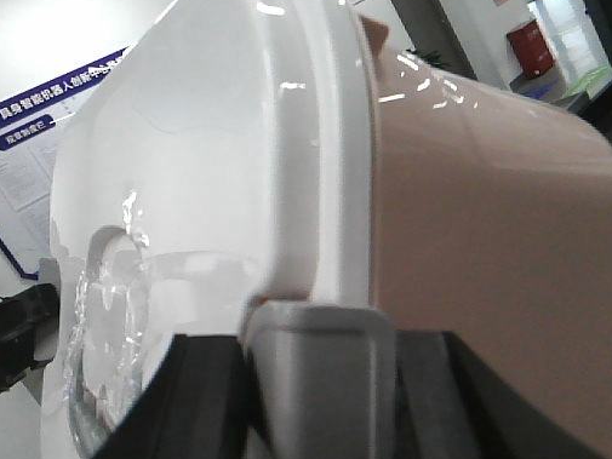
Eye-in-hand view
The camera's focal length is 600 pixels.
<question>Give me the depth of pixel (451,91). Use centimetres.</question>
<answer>It's roughly 17.7 centimetres from the lens.</answer>
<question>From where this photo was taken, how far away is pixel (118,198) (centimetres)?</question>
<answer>21.7 centimetres from the camera.</answer>
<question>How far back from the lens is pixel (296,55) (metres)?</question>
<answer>It's roughly 0.136 metres from the lens.</answer>
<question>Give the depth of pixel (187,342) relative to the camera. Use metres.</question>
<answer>0.105 metres from the camera.</answer>
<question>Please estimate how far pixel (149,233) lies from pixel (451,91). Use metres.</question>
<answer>My estimate is 0.102 metres.</answer>
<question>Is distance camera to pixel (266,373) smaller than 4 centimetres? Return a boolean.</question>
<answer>False</answer>
